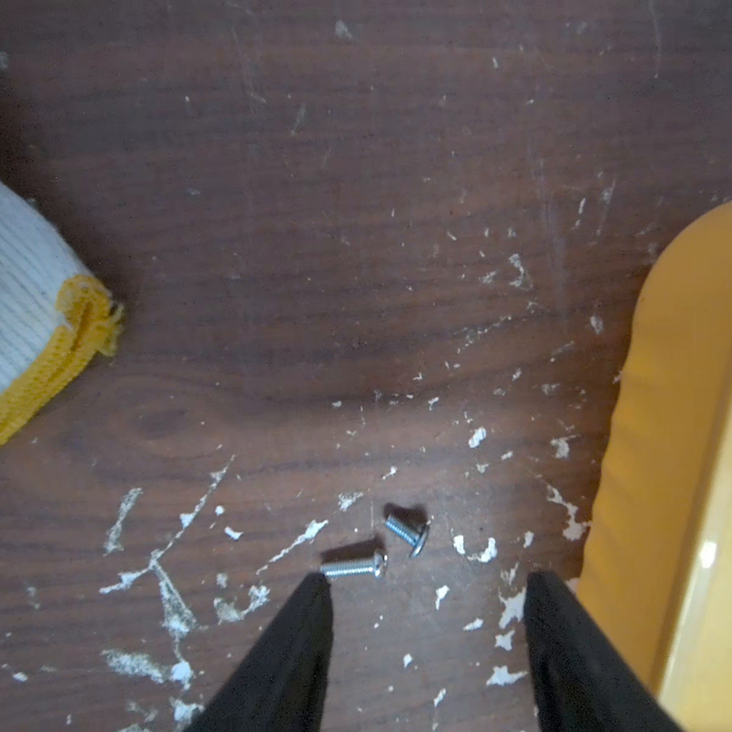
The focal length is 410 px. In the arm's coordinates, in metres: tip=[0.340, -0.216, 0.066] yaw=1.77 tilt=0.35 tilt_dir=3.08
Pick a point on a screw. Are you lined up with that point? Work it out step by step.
Screw: at (413, 535)
Going straight down, the gripper lands at: (410, 489)
Offset right in the image ~ 0.001 m
Offset up in the image ~ -0.015 m
Image right, in the arm's axes = (cos(yaw), sin(yaw)) = (cos(1.77), sin(1.77)) = (-0.198, 0.980)
Image up, in the arm's axes = (-sin(yaw), cos(yaw)) = (-0.980, -0.198)
Move = offset right * image right + offset up * image up = 0.001 * (-0.198, 0.980) + (-0.015) * (-0.980, -0.198) = (0.015, 0.004) m
New position = tip + move = (0.340, -0.216) + (0.015, 0.004) = (0.355, -0.212) m
Distance to move = sqrt(0.015**2 + 0.004**2) = 0.016 m
Lined up (within 0.02 m)? 0.016 < 0.02, so yes
